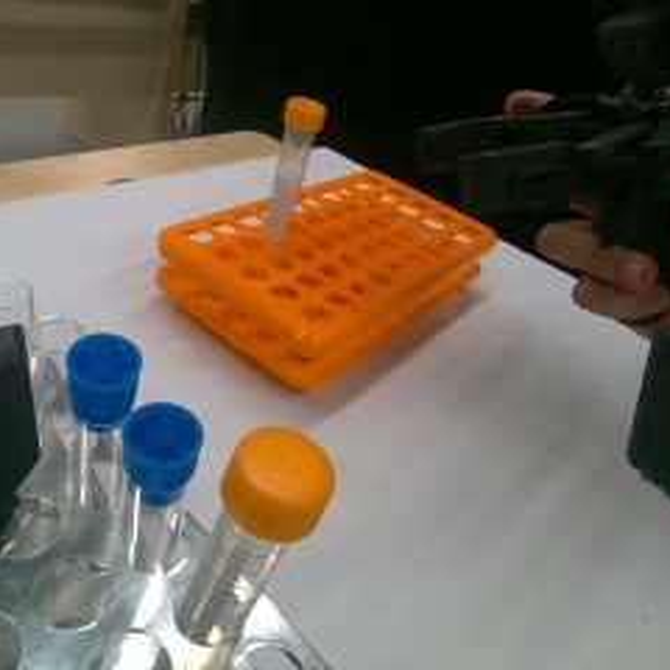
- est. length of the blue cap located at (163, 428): 2 centimeters.
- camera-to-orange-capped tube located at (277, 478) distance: 11 centimeters.
